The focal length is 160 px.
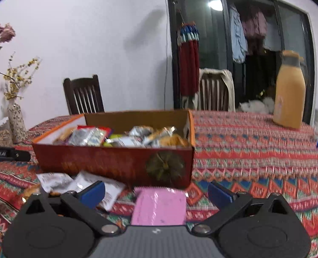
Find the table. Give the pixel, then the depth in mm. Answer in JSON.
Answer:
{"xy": [252, 145], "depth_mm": 356}

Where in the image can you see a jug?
[289, 94]

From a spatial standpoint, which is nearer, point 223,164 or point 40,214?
point 40,214

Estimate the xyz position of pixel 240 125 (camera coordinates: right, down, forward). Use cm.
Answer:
(28.6, -1.9, 50.6)

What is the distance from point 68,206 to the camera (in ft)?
0.213

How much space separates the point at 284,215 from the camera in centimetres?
4.8

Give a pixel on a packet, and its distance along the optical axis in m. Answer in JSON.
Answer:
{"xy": [159, 206], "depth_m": 0.168}

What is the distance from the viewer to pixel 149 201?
6.94 inches

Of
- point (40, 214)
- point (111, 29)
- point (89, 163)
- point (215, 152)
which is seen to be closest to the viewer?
point (40, 214)

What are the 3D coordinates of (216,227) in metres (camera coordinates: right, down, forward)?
(0.024, 0.040, 0.053)

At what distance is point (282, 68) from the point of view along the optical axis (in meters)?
0.463

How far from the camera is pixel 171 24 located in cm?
165.8

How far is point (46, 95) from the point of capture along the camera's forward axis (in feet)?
2.441

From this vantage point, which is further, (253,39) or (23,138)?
(253,39)

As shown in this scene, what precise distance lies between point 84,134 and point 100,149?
13.1 cm

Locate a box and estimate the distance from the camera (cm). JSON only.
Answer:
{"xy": [114, 162], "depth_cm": 23.0}

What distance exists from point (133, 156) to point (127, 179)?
0.164 ft

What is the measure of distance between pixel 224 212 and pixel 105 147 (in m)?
0.193

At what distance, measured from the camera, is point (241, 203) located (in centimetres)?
7.0

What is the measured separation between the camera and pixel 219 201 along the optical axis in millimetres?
100

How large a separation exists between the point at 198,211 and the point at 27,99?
35.22 inches
